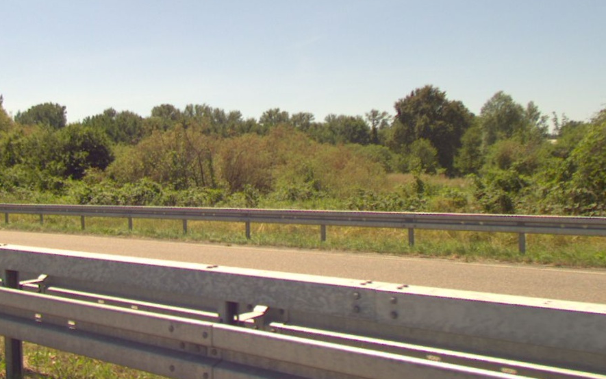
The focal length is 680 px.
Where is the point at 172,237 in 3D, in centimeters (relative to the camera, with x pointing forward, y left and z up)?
(1703, 330, -119)

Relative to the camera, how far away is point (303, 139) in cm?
4517

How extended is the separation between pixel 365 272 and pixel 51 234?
1133 centimetres

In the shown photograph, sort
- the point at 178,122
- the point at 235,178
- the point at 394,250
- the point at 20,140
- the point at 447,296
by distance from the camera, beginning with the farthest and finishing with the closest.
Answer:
the point at 20,140
the point at 235,178
the point at 178,122
the point at 394,250
the point at 447,296

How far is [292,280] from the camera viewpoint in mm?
10371

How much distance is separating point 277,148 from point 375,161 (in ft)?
23.4

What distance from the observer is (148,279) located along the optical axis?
34.5 ft

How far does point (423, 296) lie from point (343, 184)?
2194 centimetres

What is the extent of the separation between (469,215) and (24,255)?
967cm

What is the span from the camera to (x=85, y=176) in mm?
37511

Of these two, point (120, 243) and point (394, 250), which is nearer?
point (394, 250)

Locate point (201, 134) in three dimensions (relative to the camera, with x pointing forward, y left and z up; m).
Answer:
(35.01, 5.27, 2.77)

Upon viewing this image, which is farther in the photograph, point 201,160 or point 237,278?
point 201,160

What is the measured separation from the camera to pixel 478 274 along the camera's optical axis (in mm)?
11422

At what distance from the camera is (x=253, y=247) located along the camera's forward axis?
1533cm

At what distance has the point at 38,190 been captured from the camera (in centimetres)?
3132

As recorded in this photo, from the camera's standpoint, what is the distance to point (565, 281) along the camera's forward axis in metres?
10.5

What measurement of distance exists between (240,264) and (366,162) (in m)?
35.7

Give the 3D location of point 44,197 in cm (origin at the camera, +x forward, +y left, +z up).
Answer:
(2839, 1119, -36)

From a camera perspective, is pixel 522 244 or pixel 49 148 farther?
pixel 49 148

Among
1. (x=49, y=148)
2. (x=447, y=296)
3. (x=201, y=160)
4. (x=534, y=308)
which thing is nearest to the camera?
(x=534, y=308)

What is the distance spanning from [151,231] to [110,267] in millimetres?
5129

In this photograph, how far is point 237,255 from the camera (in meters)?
14.0
